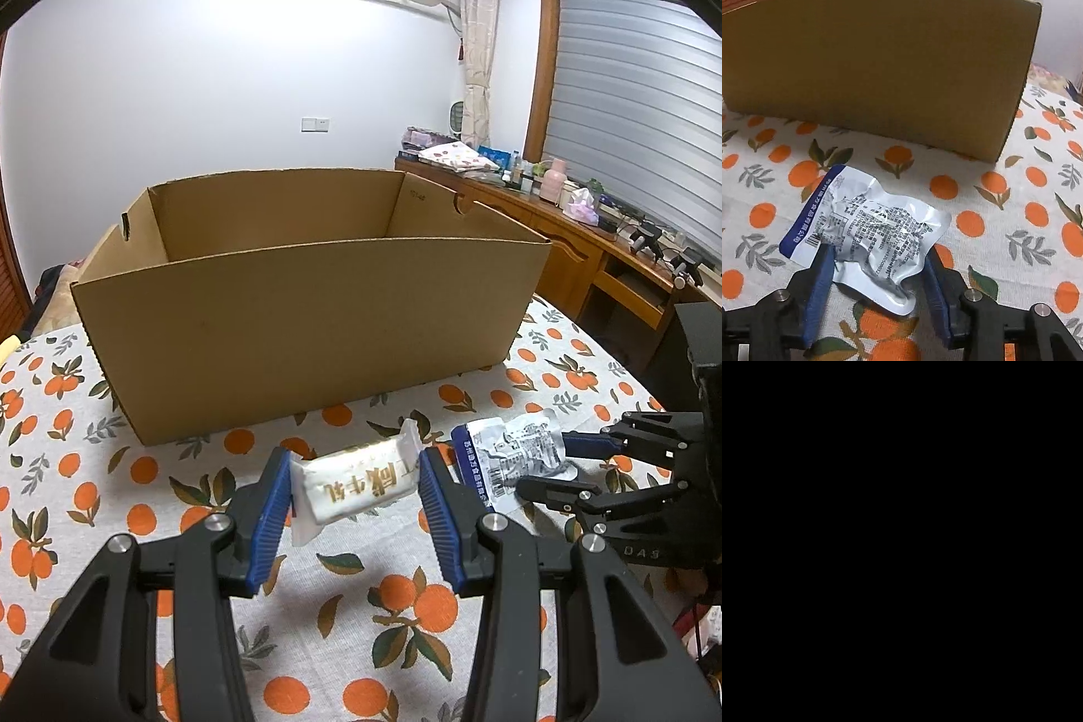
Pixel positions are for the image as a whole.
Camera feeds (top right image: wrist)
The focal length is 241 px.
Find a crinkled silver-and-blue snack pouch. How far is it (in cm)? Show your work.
Location: (870, 230)
Edges: (843, 283), (888, 193)
Apparent span = √((888 - 843)² + (283 - 193)²) = 101 px
Actual span ≈ 5.4 cm
Distance = focal length × actual span / apparent span = 241 × 5.4 / 101 = 12.9 cm
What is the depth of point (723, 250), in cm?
13.3
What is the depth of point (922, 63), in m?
0.132
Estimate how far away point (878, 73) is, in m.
0.150
